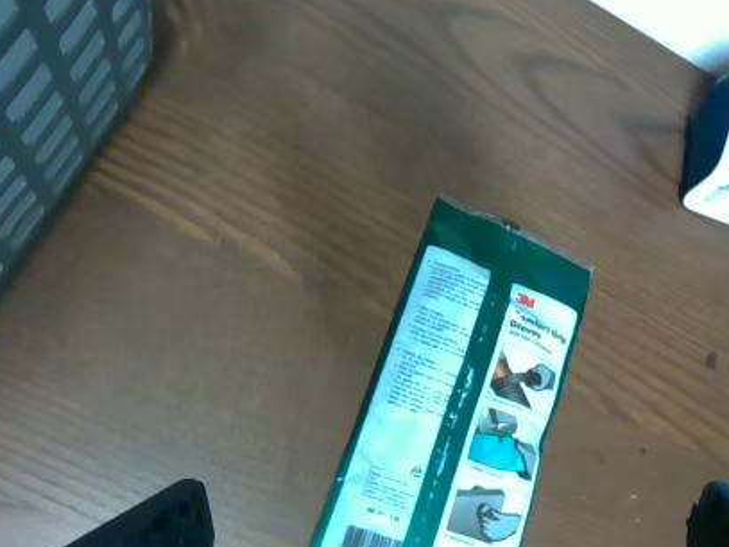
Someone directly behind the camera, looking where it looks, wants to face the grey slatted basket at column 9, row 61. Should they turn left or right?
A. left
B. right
A. left
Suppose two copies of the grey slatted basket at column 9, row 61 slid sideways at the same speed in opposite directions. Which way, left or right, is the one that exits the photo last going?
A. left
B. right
B. right
